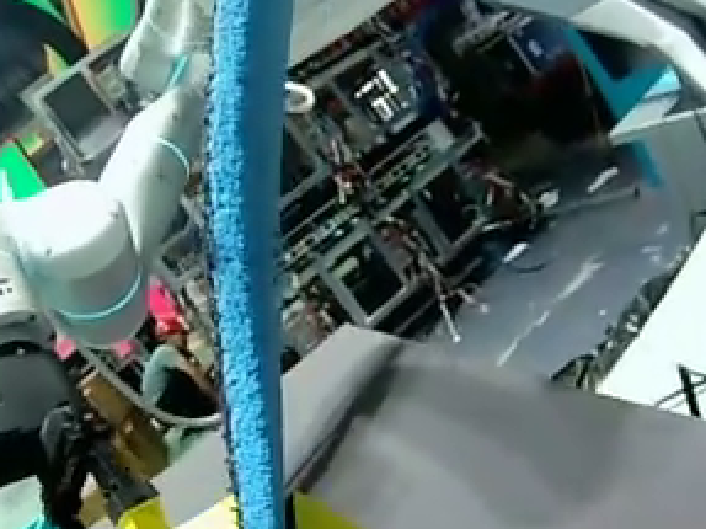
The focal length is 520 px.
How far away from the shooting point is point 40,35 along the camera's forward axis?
4.575 m

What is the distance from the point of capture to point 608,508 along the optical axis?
0.307 m

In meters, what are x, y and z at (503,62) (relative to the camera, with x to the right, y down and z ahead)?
(1.492, -1.972, 4.685)

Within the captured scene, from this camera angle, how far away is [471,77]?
15.314 feet

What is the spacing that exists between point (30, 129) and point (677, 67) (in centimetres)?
657.0

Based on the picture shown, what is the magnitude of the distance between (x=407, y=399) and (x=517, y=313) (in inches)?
69.60

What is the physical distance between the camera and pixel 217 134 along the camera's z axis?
6.5 cm

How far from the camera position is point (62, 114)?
6.691 ft

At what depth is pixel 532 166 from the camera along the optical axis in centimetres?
414.3

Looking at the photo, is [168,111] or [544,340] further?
[544,340]

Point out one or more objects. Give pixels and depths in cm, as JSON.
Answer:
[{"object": "insole", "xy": [257, 212], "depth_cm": 6.6}]

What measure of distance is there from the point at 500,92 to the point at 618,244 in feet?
9.681

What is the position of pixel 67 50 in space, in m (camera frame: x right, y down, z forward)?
(-3.229, -2.592, 5.063)

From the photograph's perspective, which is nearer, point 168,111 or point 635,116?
point 168,111

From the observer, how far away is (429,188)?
284.9 centimetres

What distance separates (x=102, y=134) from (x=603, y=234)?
7.887 feet

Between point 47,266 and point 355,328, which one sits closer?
point 47,266

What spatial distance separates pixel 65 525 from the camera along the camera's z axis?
0.968ft
